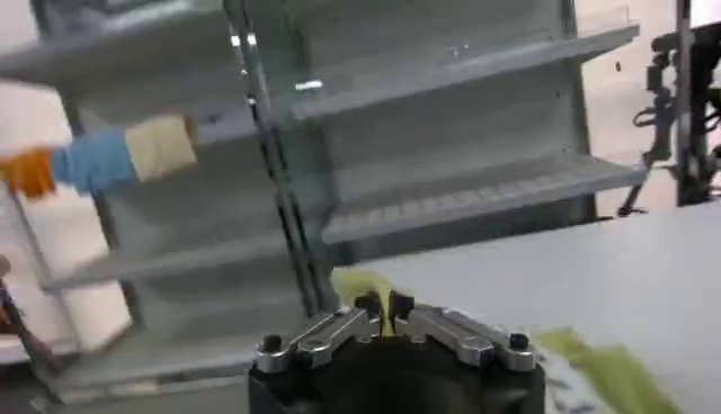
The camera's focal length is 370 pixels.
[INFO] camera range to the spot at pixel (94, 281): 4 feet
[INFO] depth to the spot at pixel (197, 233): 5 feet
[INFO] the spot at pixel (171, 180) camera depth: 5 feet
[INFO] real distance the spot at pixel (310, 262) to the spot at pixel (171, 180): 3 feet
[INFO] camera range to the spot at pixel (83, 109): 5 feet
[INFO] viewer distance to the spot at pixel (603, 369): 1 foot
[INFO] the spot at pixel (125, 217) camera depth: 5 feet
